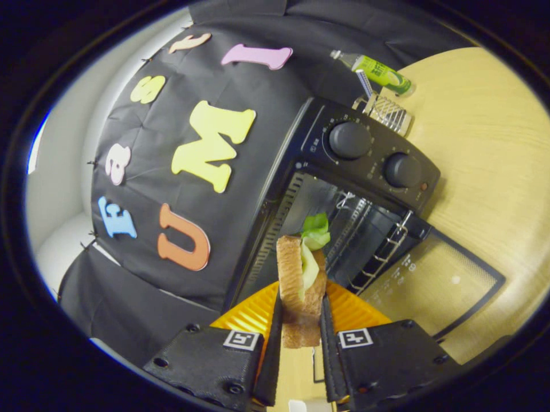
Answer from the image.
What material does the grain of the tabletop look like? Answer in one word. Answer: Wood
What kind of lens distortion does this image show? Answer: Fisheye, with dark rounded edges
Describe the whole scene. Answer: A gripper is holding a sandwich with a green leaf sticking out, in front of a black toaster oven on a light table. A green-labelled bottle and a small wire basket are nearby. Behind them, colourful letters are attached to a black cloth.
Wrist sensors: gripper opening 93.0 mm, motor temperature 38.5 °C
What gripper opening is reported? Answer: 93.0 mm
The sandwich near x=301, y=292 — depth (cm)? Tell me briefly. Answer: Depth: 10.5 centimetres.
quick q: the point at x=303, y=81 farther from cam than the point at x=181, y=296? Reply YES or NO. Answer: NO
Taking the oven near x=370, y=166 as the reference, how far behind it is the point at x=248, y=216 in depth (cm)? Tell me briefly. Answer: It's 48.9 centimetres farther away.
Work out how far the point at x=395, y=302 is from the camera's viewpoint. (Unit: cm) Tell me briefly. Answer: That's 15.1 centimetres.
